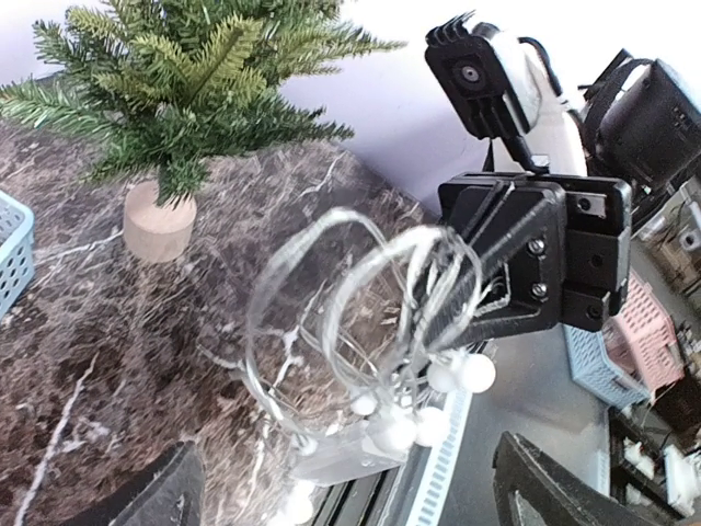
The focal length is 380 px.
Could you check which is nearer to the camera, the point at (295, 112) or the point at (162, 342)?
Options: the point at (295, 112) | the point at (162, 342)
the point at (295, 112)
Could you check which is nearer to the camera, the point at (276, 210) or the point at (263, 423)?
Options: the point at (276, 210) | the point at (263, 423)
the point at (263, 423)
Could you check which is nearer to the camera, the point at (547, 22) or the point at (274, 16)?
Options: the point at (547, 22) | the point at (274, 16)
the point at (274, 16)
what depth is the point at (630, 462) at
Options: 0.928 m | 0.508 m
0.508 m
